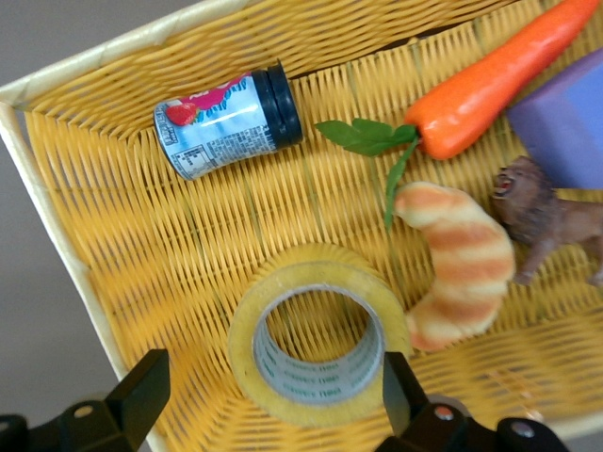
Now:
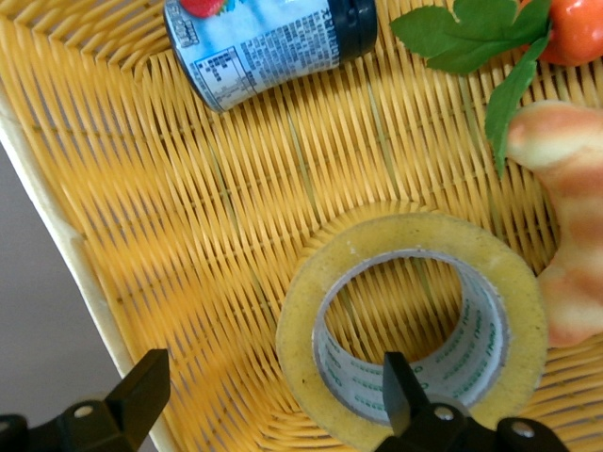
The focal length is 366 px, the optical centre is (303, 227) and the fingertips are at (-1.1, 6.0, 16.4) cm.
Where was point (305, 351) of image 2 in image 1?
[247, 352]
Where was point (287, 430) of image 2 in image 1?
[238, 411]
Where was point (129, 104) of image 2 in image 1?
[123, 165]
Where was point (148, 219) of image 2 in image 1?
[135, 251]
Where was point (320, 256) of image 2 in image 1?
[258, 287]
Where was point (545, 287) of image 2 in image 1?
[421, 308]
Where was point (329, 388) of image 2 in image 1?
[263, 378]
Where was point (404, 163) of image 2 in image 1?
[328, 215]
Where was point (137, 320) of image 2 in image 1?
[126, 328]
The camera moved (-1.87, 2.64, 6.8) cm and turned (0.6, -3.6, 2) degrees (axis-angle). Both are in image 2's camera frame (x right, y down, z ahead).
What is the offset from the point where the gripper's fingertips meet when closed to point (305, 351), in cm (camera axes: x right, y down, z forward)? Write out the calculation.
Same point in image 1: (247, 352)
Lens distortion: small
Without the rotation = (247, 352) rotated by (-0.6, 3.6, -2) degrees = (275, 357)
Parallax in x = 275 - 305 = -30 px
Pixels from centre = 275 - 303 = -28 px
Depth = (focal length * move right - pixels from centre * move ahead) / parallax = (366 * (-1.87) - (-28) * 6.8) / (-30) = (-684.42 - (-190.4)) / (-30) = -494.02 / (-30) = 16.5 cm
Right of the camera = (x - centre x) * depth / focal length = (305 - 303) * 16.5 / 366 = 0.1 cm
Down from the camera = (y - centre y) * depth / focal length = (351 - 227) * 16.5 / 366 = 5.6 cm
Offset = (right, down, depth) - fingertips = (0.1, 5.6, 16.5) - (-1.1, 6.0, 16.4) = (1.2, -0.4, 0.1) cm
Would the fingertips close on that exact spot? yes
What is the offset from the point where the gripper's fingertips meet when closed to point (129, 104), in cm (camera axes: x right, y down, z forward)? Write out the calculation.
Same point in image 1: (123, 165)
Lens distortion: small
Without the rotation = (123, 165) rotated by (-0.6, 3.6, -2) degrees = (149, 176)
Parallax in y = 176 - 104 = 72 px
Pixels from centre = 176 - 227 = -51 px
Depth = (focal length * move down - pixels from centre * move ahead) / parallax = (366 * 2.64 - (-51) * 6.8) / 72 = (966.24 - (-346.8)) / 72 = 1313.04 / 72 = 18.2 cm
Right of the camera: about -8.8 cm
Down from the camera: about -6.2 cm
Offset = (right, down, depth) - fingertips = (-8.8, -6.2, 18.2) - (-1.1, 6.0, 16.4) = (-7.7, -12.2, 1.8) cm
Would the fingertips close on that exact spot? no
